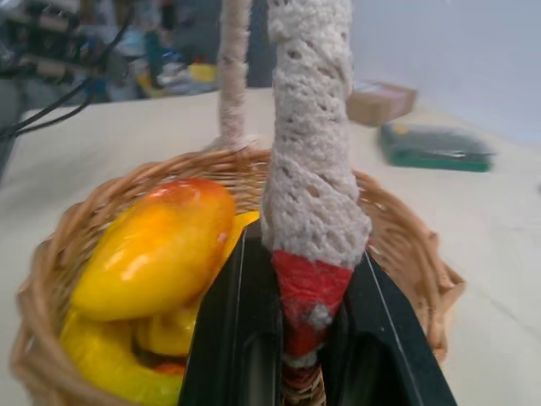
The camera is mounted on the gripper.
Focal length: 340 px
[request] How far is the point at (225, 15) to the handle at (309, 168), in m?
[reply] 0.175 m
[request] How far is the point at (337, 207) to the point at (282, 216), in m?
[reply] 0.010 m
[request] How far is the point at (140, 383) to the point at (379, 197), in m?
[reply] 0.184 m
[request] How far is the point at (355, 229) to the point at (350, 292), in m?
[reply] 0.012 m
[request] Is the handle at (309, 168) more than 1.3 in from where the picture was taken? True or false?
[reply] True
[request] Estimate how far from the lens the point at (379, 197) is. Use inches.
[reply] 9.4 in
